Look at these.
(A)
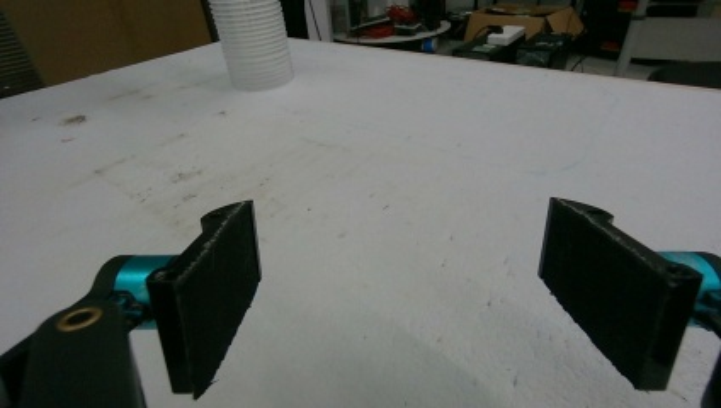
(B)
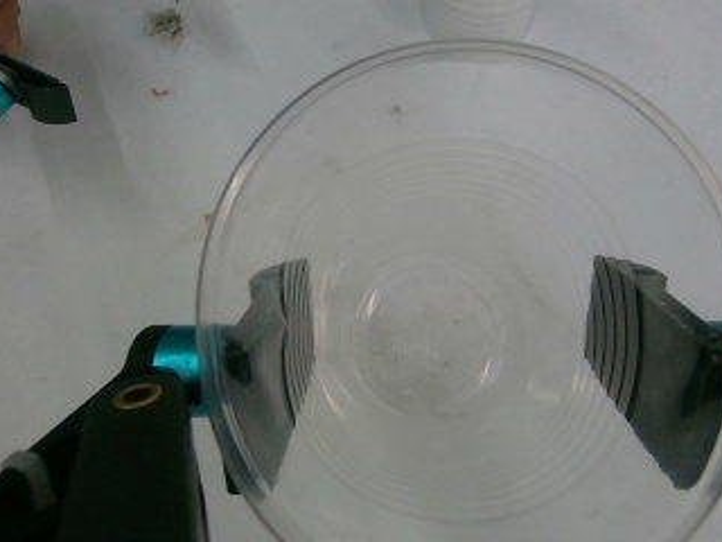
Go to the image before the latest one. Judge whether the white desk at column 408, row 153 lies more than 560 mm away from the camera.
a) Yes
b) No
b
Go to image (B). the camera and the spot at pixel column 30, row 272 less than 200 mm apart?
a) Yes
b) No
b
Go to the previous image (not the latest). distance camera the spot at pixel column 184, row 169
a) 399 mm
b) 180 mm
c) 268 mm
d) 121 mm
c
